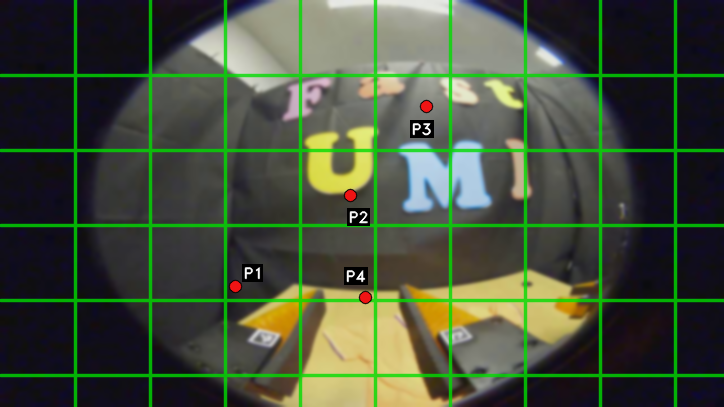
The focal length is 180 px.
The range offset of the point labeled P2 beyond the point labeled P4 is 14.9 cm.
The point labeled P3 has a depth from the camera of 75.3 cm.
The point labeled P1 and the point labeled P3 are 163.5 cm apart.
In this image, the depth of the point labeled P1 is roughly 84.3 cm.
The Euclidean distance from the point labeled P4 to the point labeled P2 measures 50.1 cm.
